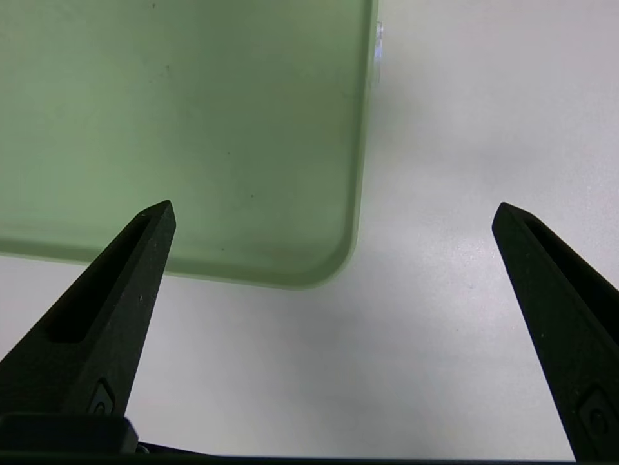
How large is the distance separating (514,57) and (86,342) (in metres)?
0.225

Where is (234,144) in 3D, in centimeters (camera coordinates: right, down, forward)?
(-4.2, -4.9, 23.5)

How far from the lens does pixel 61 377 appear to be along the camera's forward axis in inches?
2.69

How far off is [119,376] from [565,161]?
22.6cm

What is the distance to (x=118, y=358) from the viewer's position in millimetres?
86

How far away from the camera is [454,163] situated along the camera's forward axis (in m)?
0.225

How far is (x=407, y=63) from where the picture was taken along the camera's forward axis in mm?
218

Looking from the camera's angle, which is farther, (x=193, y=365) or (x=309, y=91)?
(x=193, y=365)

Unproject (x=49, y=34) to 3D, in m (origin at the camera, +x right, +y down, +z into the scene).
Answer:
(-0.147, -0.112, 0.233)

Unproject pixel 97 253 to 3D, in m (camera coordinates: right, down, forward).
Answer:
(-0.133, 0.013, 0.259)

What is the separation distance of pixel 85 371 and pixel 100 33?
0.222 m

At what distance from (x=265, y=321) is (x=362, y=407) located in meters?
0.082

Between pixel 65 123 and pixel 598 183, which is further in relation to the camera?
pixel 65 123

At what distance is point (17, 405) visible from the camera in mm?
63

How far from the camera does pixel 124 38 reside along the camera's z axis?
229 millimetres

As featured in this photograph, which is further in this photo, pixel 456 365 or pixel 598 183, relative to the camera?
pixel 456 365

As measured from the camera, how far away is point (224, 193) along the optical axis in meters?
0.242

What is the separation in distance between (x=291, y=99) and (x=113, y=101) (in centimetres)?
10.3

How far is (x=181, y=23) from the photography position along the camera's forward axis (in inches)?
8.83

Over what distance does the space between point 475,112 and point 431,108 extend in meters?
0.022

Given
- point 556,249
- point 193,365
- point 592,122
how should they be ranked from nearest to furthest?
point 556,249 < point 592,122 < point 193,365

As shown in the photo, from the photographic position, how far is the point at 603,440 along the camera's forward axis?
7.7cm

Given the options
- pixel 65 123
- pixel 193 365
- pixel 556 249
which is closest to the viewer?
pixel 556 249
